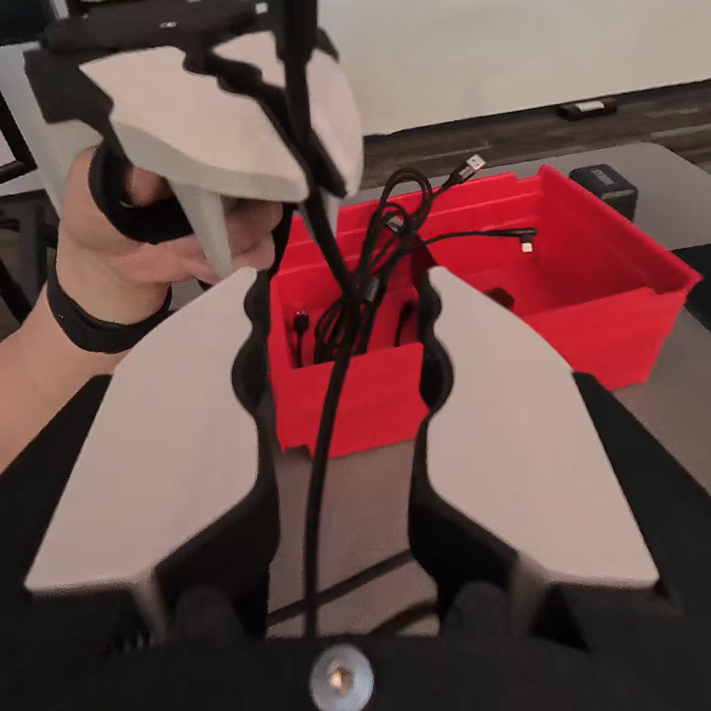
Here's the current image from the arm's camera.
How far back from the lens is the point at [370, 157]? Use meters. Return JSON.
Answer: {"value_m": 2.726}
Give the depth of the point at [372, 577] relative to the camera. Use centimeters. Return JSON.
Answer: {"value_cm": 34.1}
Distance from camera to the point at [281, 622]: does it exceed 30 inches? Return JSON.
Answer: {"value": false}
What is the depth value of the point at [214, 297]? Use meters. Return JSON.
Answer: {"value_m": 0.114}
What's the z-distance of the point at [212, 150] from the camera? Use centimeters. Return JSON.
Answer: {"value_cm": 11.3}
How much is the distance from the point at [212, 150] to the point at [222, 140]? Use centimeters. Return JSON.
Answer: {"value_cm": 0.3}
